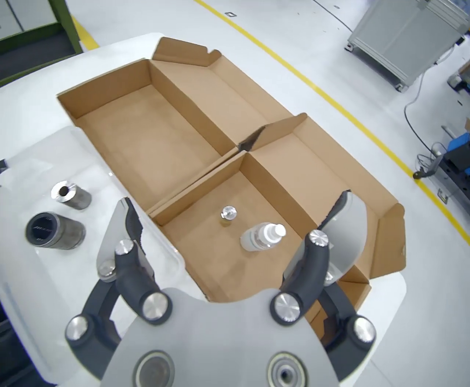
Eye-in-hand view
**Confirm or deny: the small sleeve is wider than 2 centimetres.**
Yes.

**Distance between the small sleeve located at (x=71, y=196) and the small white bottle located at (x=263, y=236) please
I need it in cm.**
The straight-line distance between the small sleeve and the small white bottle is 31.2 centimetres.

**Which is nearest the camera out of the small white bottle and the small sleeve?**
Of the small sleeve and the small white bottle, the one nearer the lens is the small white bottle.

